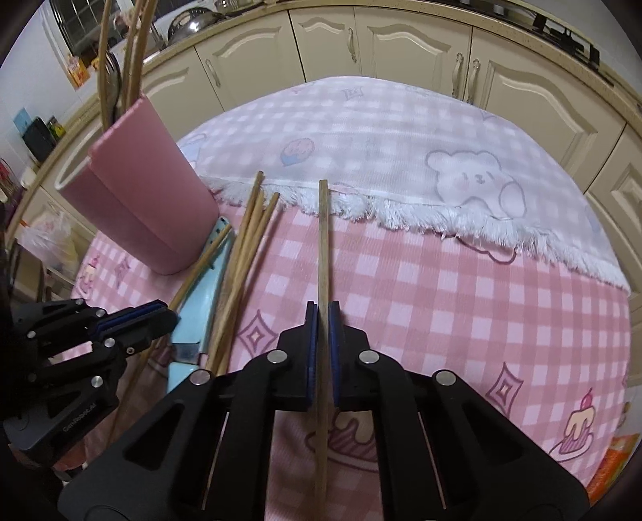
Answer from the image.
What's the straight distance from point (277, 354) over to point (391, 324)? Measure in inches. approx. 2.6 inches
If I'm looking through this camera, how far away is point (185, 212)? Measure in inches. approx. 5.7 inches
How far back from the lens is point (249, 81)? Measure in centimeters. approx. 87.4 centimeters
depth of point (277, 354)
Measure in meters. approx. 0.080 meters
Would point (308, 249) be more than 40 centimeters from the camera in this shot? no
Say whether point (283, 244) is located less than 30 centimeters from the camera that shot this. yes
